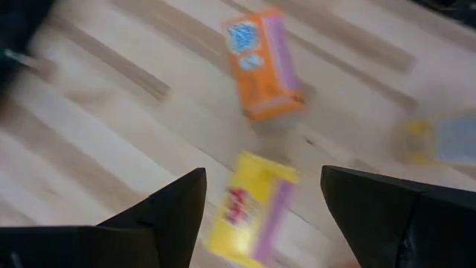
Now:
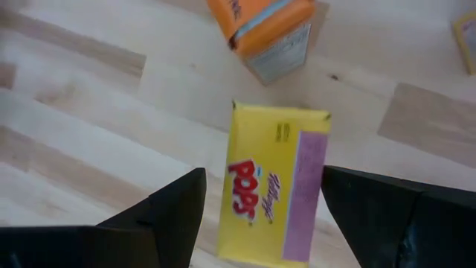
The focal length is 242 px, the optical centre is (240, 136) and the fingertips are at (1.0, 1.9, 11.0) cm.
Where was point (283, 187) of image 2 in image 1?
[261, 210]
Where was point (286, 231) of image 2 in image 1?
[257, 241]
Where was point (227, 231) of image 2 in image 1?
[222, 231]
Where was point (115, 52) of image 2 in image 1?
[147, 78]
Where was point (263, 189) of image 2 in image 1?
[251, 208]
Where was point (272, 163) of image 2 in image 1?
[257, 193]
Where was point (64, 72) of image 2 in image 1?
[99, 81]
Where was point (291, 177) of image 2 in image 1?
[267, 204]
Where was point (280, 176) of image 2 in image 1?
[260, 202]
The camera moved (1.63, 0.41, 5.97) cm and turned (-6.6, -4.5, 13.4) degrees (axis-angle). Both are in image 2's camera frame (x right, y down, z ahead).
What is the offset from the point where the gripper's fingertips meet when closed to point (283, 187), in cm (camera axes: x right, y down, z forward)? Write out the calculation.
Match in image 1: (261, 210)
Lens distortion: small, but the shift is too small to rely on once the turn is undone
Estimated depth ≈ 10.0 cm
Right of the camera = (x - centre x) × depth / focal length = (283 - 240) × 10.0 / 242 = 1.8 cm
Down from the camera = (y - centre y) × depth / focal length = (187 - 136) × 10.0 / 242 = 2.1 cm
From the fingertips = (right, down, depth) - fingertips = (1.8, 2.1, 10.0) - (1.0, 1.9, 11.0) = (0.8, 0.2, -1.0) cm
Is that point where the fingertips would close? yes
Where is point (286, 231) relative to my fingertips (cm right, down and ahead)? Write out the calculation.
Match in image 1: (257, 241)
Lens distortion: small
Corrected for the turn = (257, 241) rotated by (6.6, 4.5, -13.4) degrees = (295, 202)
Disparity in y = 202 - 231 = -29 px
Pixels from centre = 202 - 136 = 66 px
Depth = (focal length × move down - pixels from centre × move ahead) / disparity = (242 × 0.41 - 66 × 5.97) / (-29) = (99.22 - 394.02) / (-29) = -294.8 / (-29) = 10.2 cm
Right of the camera = (x - centre x) × depth / focal length = (286 - 240) × 10.2 / 242 = 1.9 cm
Down from the camera = (y - centre y) × depth / focal length = (231 - 136) × 10.2 / 242 = 4.0 cm
From the fingertips = (right, down, depth) - fingertips = (1.9, 4.0, 10.2) - (1.0, 1.9, 11.0) = (0.9, 2.1, -0.8) cm
Is that point where the fingertips would close? maybe
